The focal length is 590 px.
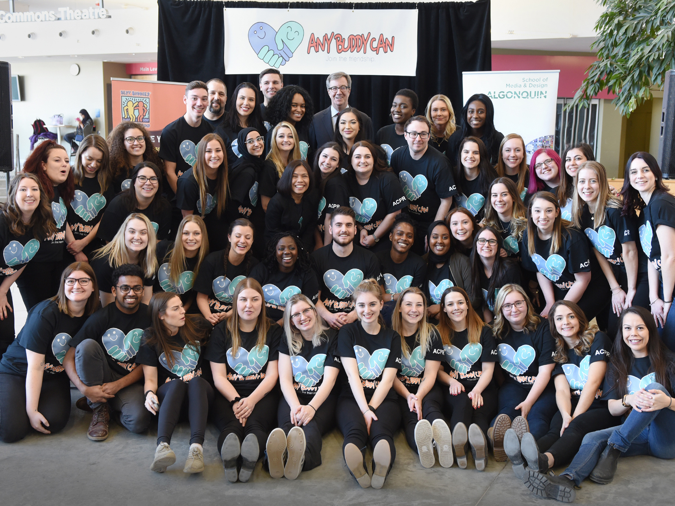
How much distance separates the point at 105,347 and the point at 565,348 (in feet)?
7.33

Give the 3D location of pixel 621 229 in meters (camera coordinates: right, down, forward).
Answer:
(1.43, -0.12, 3.00)

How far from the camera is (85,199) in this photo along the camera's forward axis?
11.1ft

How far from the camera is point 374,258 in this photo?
327 cm

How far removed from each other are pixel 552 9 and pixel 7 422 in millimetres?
7972

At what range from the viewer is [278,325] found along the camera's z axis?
2.97m

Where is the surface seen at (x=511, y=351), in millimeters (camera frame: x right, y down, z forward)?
(861, 489, 2951)

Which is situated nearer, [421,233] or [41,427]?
[41,427]

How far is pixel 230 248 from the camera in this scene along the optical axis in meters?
3.20

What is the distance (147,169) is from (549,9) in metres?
6.72

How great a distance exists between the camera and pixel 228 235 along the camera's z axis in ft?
10.8

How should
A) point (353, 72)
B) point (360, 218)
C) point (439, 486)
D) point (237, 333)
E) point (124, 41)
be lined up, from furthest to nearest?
point (124, 41)
point (353, 72)
point (360, 218)
point (237, 333)
point (439, 486)

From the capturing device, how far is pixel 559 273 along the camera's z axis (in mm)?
3156

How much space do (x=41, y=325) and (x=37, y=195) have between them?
2.15 feet

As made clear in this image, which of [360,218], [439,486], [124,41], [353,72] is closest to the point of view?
[439,486]

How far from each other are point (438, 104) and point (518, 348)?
1.81 meters

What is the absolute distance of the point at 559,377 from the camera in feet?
9.26

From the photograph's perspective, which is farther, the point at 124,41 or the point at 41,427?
the point at 124,41

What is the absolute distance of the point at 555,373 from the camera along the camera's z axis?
2.84 meters

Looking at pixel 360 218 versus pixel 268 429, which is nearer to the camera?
pixel 268 429

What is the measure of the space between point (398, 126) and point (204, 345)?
2.05 metres

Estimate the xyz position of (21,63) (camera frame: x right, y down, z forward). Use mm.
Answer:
(-7293, -4373, 13521)

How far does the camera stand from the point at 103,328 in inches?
112
